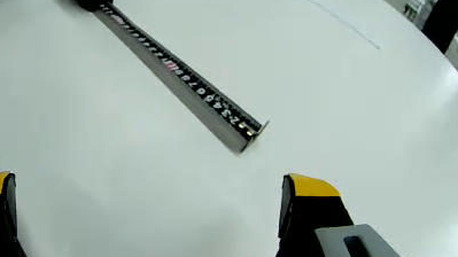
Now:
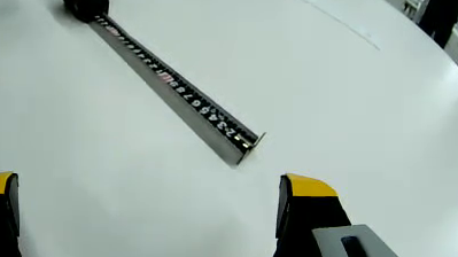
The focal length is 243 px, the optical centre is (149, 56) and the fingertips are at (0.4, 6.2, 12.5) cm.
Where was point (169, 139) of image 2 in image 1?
[174, 126]
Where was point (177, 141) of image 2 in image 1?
[180, 130]
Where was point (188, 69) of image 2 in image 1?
[193, 58]
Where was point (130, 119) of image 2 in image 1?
[135, 106]
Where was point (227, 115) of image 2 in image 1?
[232, 103]
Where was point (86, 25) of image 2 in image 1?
[91, 14]
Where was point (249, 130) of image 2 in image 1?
[253, 119]
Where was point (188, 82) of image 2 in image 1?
[193, 70]
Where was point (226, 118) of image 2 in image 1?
[230, 106]
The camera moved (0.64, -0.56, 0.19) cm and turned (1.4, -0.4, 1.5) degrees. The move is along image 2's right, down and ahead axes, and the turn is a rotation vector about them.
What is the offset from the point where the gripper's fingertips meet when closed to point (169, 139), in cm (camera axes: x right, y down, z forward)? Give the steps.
Match in image 1: (174, 126)
Lens distortion: small
Corrected for the turn = (174, 126) rotated by (-1.4, 0.4, -1.5) degrees = (178, 132)
Parallax in x = 178 - 169 = 9 px, too small to triangulate
Depth by eye ~ 17.9 cm
Right of the camera ~ 1.5 cm
Down from the camera ~ 6.4 cm
From the fingertips = (right, down, depth) - fingertips = (1.5, 6.4, 17.9) - (0.4, 6.2, 12.5) = (1.1, 0.2, 5.4) cm
Between the fingers? no
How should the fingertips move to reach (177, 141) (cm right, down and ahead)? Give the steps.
Match in image 1: (180, 130)
Lens distortion: small
Corrected for the turn = (180, 130) rotated by (-1.4, 0.4, -1.5) degrees = (184, 136)
Parallax in x = 184 - 177 = 7 px, too small to triangulate
Depth by eye ~ 17.8 cm
Right of the camera ~ 2.1 cm
Down from the camera ~ 6.6 cm
From the fingertips = (right, down, depth) - fingertips = (2.1, 6.6, 17.8) - (0.4, 6.2, 12.5) = (1.7, 0.4, 5.3) cm
Between the fingers? no
